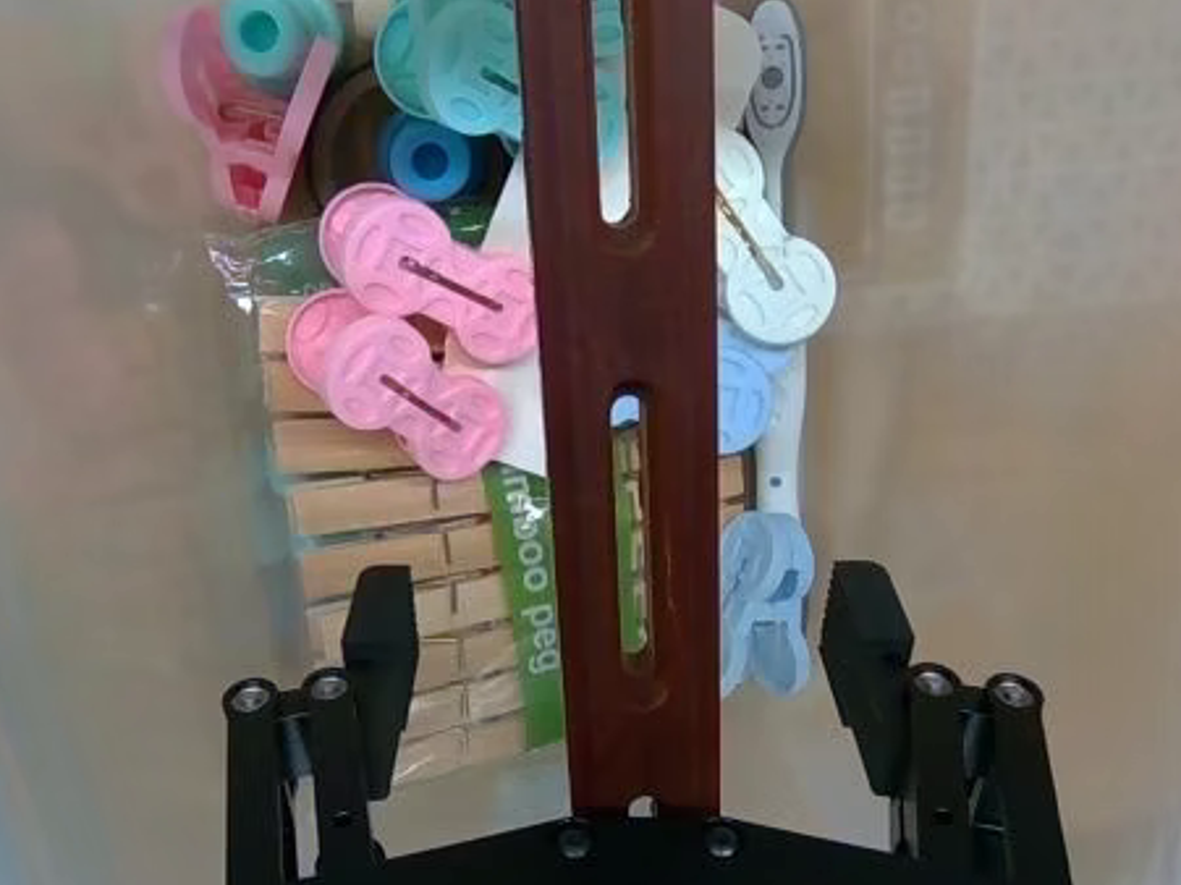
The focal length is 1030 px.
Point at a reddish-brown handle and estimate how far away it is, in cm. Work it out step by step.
Location: (627, 297)
Edge pixels: (540, 339), (713, 337)
Apparent size = √((713 − 540)² + (339 − 337)²) = 173 px
Real size ≈ 2.0 cm
Depth = focal length × real size / apparent size = 1030 × 2.0 / 173 = 11.9 cm
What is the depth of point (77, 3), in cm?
24.6
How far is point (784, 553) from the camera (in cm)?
25.5
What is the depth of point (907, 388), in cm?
30.0
